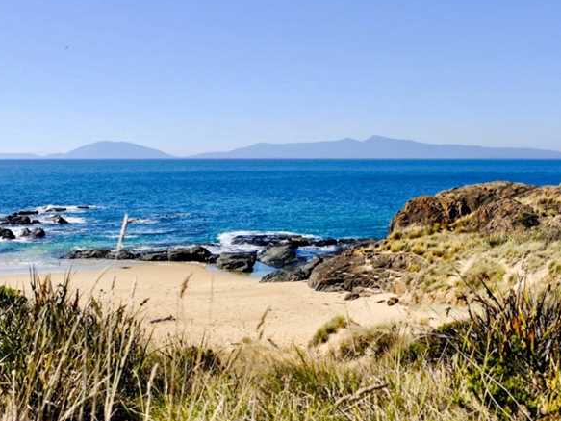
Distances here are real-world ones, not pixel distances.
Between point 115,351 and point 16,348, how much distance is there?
848mm

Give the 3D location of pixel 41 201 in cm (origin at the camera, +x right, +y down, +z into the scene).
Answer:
(-3186, -114, 7050)

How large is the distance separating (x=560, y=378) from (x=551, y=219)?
20485 mm

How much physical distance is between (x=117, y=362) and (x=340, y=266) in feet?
66.4

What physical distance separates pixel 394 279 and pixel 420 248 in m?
4.10

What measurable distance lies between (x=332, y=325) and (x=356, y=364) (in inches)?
290

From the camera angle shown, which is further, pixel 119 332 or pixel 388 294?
pixel 388 294

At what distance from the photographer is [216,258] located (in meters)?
32.3

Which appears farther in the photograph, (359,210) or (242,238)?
(359,210)

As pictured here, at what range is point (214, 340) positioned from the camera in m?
13.3

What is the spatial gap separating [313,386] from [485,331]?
2000mm

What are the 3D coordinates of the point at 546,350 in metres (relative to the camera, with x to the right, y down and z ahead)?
(2.56, 1.34, 5.31)

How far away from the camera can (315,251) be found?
35.1m

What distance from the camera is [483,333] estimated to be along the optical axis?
19.0 ft

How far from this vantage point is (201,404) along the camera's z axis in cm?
395

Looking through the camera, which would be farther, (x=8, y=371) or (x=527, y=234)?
(x=527, y=234)

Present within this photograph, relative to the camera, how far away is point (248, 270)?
29773 millimetres

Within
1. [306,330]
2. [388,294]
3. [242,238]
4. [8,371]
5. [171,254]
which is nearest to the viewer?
[8,371]

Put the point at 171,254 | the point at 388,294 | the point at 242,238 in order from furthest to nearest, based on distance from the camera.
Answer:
the point at 242,238 > the point at 171,254 > the point at 388,294

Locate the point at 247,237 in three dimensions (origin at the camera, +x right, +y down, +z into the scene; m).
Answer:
(-2.52, 2.05, 40.97)

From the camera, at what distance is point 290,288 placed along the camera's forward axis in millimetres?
23193

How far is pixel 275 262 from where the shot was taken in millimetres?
31802

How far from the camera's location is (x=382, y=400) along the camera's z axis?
176 inches
